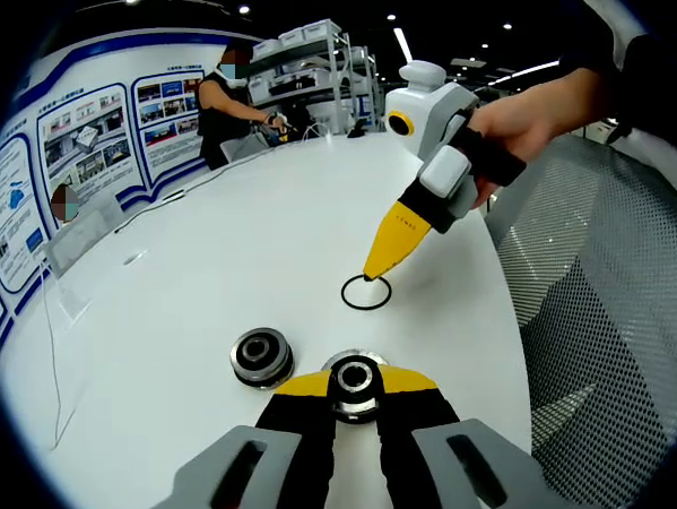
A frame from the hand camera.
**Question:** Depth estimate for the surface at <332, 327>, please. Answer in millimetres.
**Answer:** I'd say 176mm.

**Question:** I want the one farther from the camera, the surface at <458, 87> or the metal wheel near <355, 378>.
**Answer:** I'd go with the surface at <458, 87>.

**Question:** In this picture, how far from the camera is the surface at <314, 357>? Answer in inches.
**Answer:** I'd say 6.1in.

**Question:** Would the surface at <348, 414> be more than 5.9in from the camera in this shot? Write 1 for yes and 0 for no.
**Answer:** 0

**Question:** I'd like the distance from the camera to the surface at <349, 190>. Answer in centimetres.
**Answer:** It's 44.5cm away.

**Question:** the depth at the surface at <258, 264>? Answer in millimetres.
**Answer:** That's 268mm.

